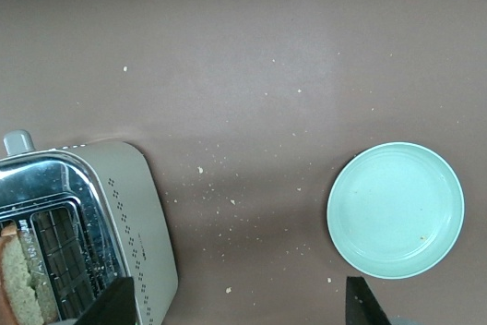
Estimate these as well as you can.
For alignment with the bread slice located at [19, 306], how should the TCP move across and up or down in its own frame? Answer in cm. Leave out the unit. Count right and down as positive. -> (-20.7, 9.0)
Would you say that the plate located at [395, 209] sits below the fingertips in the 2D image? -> Nope.
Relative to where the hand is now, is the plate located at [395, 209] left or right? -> right
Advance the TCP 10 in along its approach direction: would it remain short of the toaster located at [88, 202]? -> Nope.
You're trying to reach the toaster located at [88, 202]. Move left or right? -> left
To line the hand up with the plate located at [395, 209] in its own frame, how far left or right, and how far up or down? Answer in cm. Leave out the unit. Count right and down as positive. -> (20.3, 5.8)
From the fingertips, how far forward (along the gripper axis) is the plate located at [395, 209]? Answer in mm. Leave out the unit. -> 358
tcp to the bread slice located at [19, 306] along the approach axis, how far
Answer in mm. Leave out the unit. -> 142
